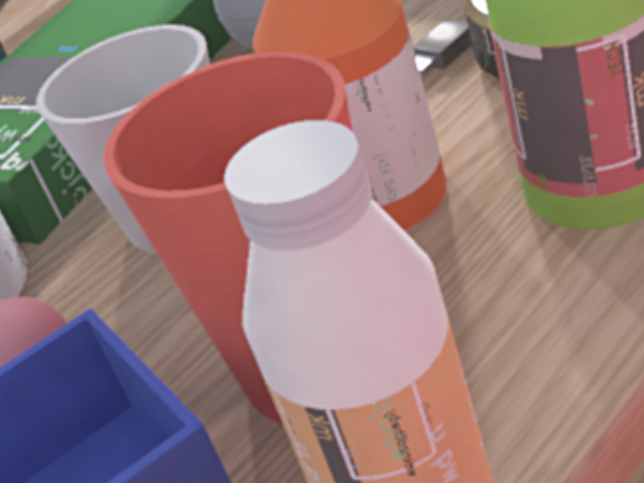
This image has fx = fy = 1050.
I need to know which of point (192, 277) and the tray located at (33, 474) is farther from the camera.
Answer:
tray located at (33, 474)
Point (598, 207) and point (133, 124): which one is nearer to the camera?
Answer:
point (133, 124)
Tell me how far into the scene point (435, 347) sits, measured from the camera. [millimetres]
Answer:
245
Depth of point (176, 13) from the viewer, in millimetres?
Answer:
547
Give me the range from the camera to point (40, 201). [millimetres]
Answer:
473
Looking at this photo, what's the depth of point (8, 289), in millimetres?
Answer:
435
